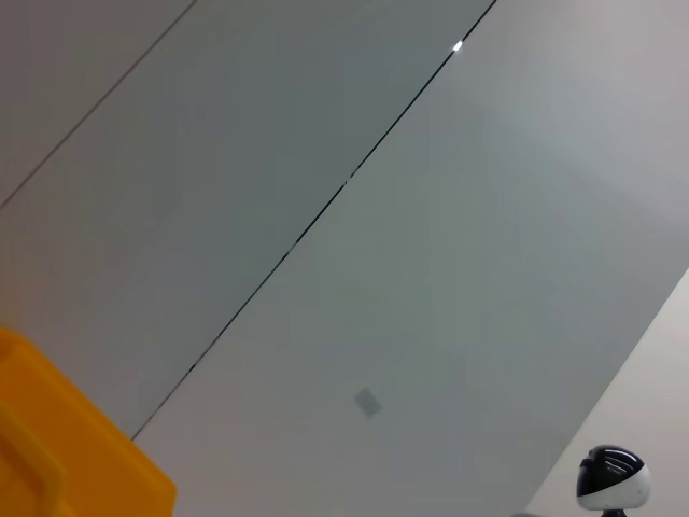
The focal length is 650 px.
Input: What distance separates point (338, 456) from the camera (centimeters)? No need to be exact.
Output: roughly 74 centimeters
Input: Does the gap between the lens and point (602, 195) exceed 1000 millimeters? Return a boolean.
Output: false
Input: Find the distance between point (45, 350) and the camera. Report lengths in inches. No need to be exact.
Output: roughly 22 inches
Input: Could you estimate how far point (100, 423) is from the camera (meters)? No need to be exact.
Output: roughly 0.48 meters
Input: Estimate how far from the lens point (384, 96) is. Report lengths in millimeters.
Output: roughly 791 millimeters
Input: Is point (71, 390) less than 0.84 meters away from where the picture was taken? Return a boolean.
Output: true
